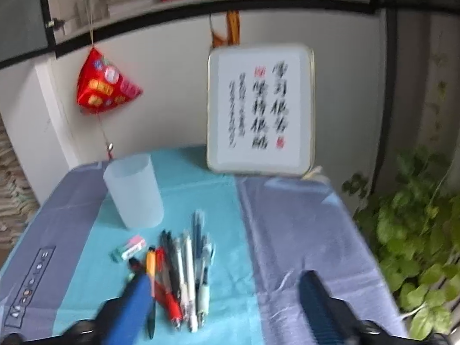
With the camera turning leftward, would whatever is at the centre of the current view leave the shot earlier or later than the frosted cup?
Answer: Earlier.
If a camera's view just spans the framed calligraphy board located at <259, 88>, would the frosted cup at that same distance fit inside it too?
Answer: Yes.
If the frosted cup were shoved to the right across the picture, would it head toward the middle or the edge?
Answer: The middle.
